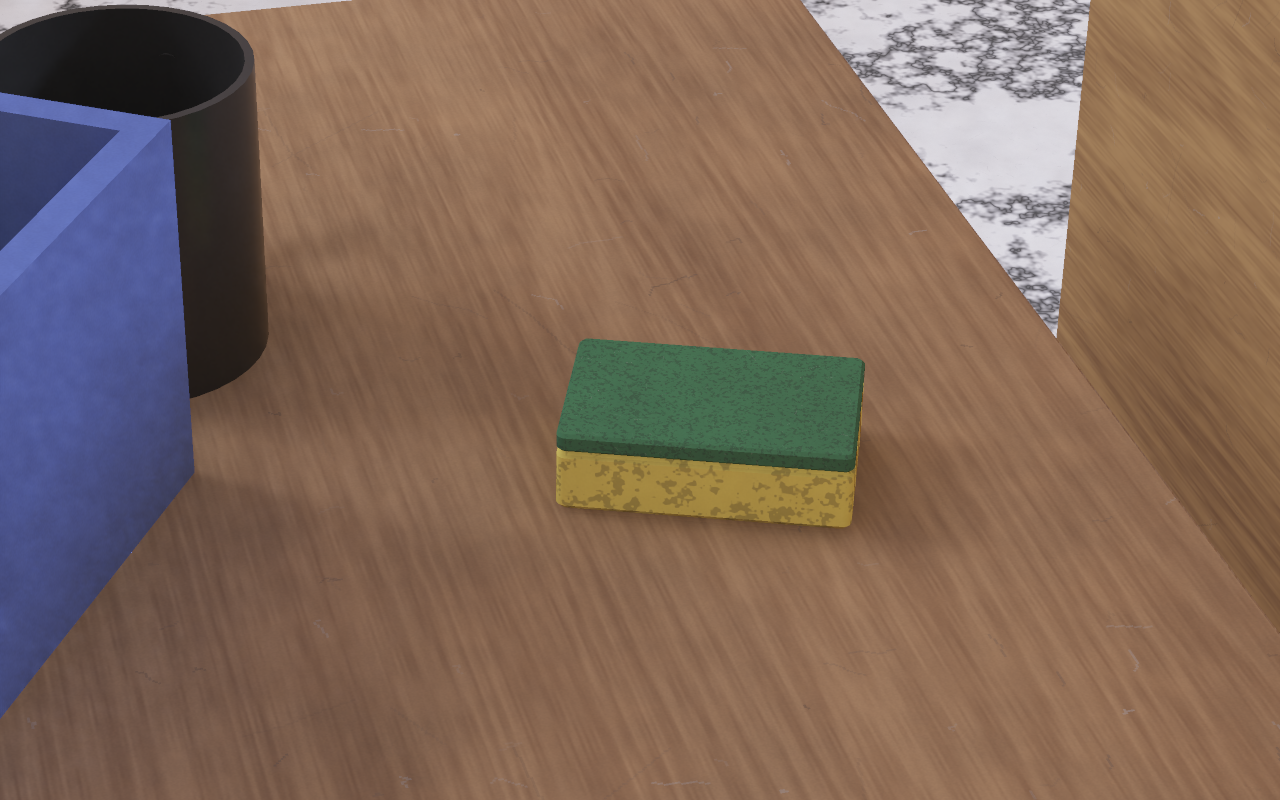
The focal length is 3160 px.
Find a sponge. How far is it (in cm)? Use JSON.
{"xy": [711, 433], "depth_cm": 93.8}
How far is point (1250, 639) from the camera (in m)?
0.900
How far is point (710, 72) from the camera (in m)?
1.206
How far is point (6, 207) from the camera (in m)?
0.921
